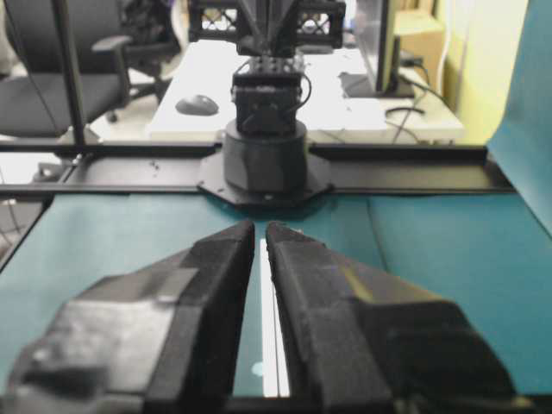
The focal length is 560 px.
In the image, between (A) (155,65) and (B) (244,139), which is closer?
(B) (244,139)

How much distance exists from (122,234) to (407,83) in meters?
0.781

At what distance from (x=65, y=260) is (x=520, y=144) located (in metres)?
0.597

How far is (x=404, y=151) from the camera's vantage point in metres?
0.859

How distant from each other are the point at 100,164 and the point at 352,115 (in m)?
0.479

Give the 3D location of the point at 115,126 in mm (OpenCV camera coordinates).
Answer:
(-736, -415, 2623)

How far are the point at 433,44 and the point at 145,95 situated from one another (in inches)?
59.03

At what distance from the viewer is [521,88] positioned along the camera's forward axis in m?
0.736

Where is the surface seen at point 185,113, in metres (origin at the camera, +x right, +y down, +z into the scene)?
(-0.166, -0.192, 1.062)

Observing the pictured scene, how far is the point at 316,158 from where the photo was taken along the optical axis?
0.800m

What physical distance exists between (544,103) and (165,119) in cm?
63.9

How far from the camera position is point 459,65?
2.016 meters

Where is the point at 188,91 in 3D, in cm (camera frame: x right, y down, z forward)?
(-17.5, -25.7, 116.9)

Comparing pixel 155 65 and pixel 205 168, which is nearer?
pixel 205 168

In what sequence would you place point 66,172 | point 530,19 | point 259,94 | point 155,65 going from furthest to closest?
1. point 155,65
2. point 66,172
3. point 530,19
4. point 259,94

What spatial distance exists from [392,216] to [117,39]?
5.029 feet

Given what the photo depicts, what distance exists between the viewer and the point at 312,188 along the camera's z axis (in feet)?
2.362

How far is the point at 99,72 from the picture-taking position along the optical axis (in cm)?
206.5

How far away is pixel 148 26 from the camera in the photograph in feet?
8.009

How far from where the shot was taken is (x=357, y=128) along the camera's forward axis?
1003 millimetres

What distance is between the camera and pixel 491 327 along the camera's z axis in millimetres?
535

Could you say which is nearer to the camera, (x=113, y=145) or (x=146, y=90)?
(x=113, y=145)

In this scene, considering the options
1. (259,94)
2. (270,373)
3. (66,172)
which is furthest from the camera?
(66,172)
